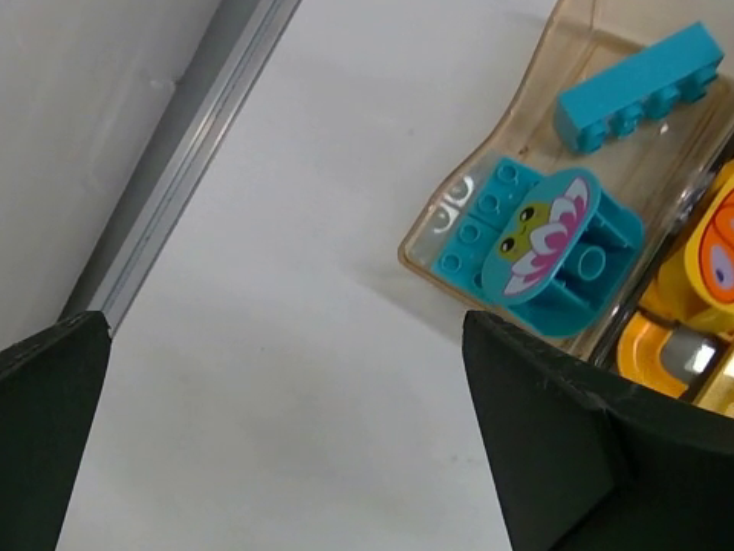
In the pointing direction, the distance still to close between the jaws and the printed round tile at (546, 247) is 6.5 cm.
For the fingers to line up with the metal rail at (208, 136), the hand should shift 5.3 cm to the left.
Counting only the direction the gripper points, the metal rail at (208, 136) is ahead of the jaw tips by 21.4 cm.
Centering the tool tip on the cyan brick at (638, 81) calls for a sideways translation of 14.8 cm to the right.
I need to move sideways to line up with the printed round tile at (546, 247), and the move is 9.8 cm to the right.
